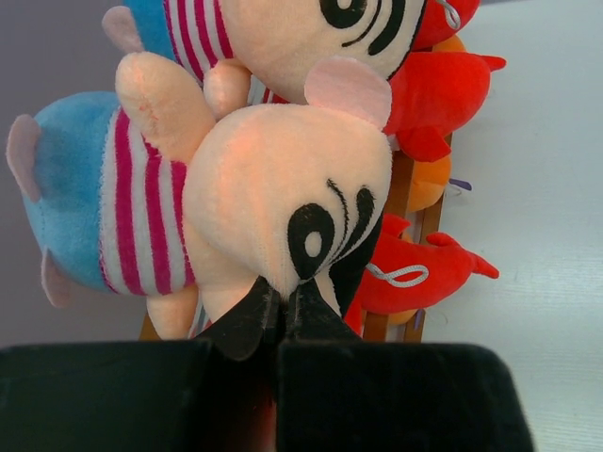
### Which of pixel 52,190 and pixel 390,62 is at the greater distance from the camera? Return JSON.
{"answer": "pixel 390,62"}

### Tell me the distance from the camera to pixel 130,362. In m, please. Return JSON.
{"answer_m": 0.033}

### What depth does the camera see pixel 575,82 at, in m? Return JSON.
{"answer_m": 0.479}

### Along the viewing direction, how far away is pixel 443,124, in m? Return JSON.
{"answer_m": 0.304}

### Pixel 546,55 closer than 0.2 metres to the lens? Return JSON.
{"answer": false}

### What is the distance between the camera and pixel 144,286, in m? Return JSON.
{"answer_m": 0.148}

### How distant is pixel 52,190 from pixel 130,362, in m? Return JSON.
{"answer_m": 0.128}

### How far is pixel 390,62 to pixel 144,286, in m? Return JSON.
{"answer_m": 0.151}

